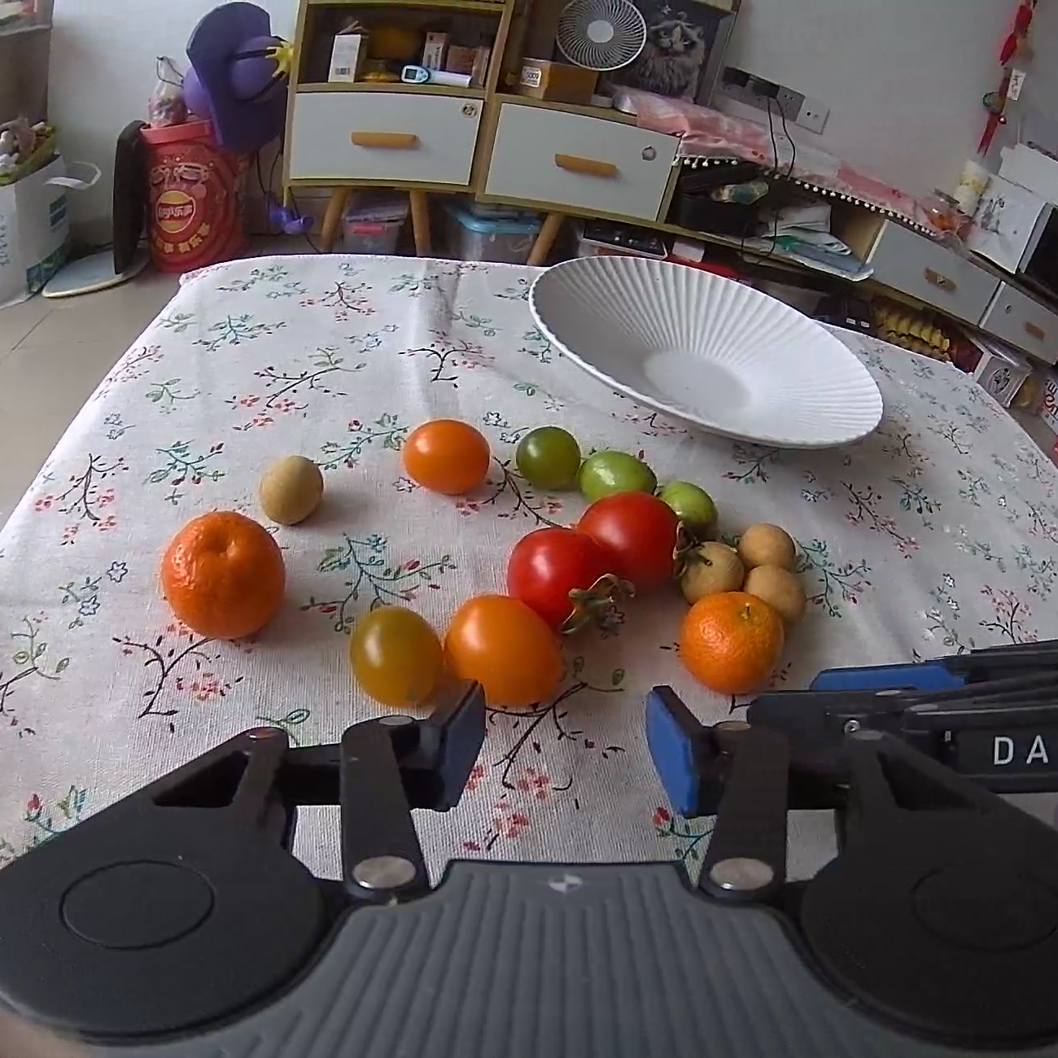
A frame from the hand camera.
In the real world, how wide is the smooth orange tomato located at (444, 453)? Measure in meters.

0.035

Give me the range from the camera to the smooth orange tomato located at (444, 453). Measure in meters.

0.236

